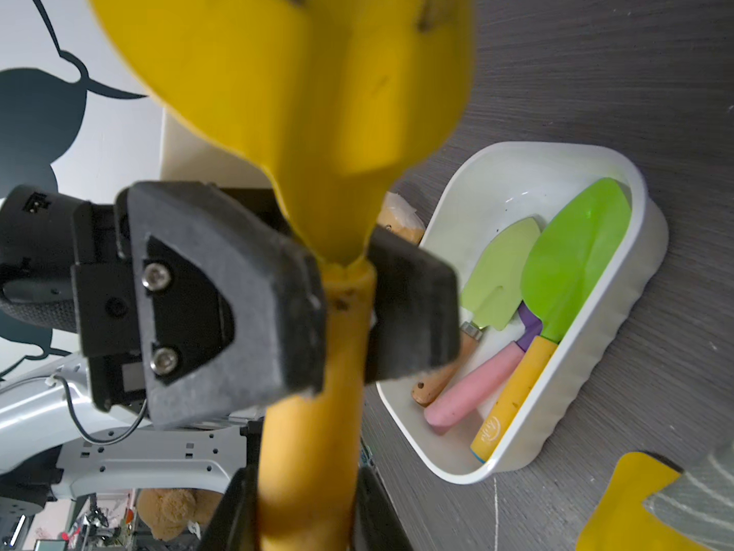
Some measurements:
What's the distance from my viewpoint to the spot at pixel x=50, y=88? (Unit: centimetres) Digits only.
40.6

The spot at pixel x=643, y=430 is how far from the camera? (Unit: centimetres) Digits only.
24.9

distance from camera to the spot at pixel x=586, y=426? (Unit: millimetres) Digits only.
275

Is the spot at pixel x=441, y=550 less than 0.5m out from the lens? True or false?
true

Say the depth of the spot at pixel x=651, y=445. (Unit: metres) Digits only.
0.244

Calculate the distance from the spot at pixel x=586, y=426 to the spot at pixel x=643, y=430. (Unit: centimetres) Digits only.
3.3

